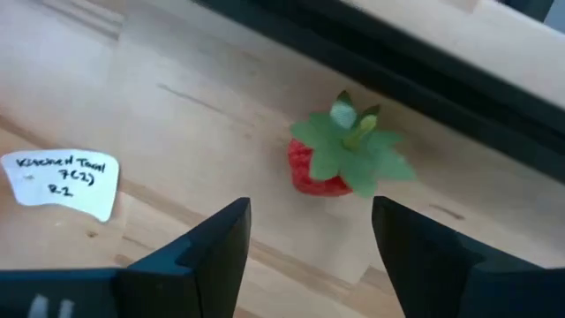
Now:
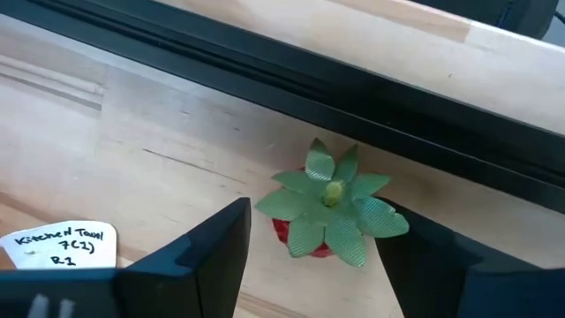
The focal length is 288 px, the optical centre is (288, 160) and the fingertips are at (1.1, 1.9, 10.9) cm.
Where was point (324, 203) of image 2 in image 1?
[344, 145]
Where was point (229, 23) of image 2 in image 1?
out of view
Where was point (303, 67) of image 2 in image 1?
[332, 12]
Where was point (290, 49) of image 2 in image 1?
out of view
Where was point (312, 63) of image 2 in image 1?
[338, 8]
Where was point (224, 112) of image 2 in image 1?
[246, 52]
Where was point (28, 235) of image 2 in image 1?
[30, 157]
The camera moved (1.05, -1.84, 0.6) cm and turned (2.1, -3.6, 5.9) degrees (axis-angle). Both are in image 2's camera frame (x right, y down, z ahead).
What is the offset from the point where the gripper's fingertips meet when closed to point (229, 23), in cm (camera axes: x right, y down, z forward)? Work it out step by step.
Match in image 1: out of view, so can't triangulate
Estimated depth ≈ 10.5 cm
Right of the camera = (x - centre x) * depth / focal length = (229 - 288) * 10.5 / 288 = -2.2 cm
Down from the camera = (y - centre y) * depth / focal length = (23 - 160) * 10.5 / 288 = -5.0 cm
From the fingertips = (right, down, depth) - fingertips = (-2.2, -5.0, 10.5) - (1.1, 1.9, 10.9) = (-3.3, -6.9, -0.4) cm
Would the fingertips close on that exact spot? no
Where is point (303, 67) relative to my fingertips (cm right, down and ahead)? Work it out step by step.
Match in image 1: (332, 12)
Lens distortion: small
Corrected for the turn = (332, 12) rotated by (-2.1, 3.6, -5.9) degrees = (335, 19)
Shift in y = 19 - 67 = -48 px
Pixels from centre = 19 - 160 = -141 px
Depth = (focal length * move down - pixels from centre * move ahead) / shift = (288 * (-1.84) - (-141) * 0.6) / (-48) = (-529.92 - (-84.6)) / (-48) = -445.32 / (-48) = 9.3 cm
Right of the camera = (x - centre x) * depth / focal length = (303 - 288) * 9.3 / 288 = 0.5 cm
Down from the camera = (y - centre y) * depth / focal length = (67 - 160) * 9.3 / 288 = -3.0 cm
From the fingertips = (right, down, depth) - fingertips = (0.5, -3.0, 9.3) - (1.1, 1.9, 10.9) = (-0.6, -4.9, -1.6) cm
Would the fingertips close on that exact spot? no
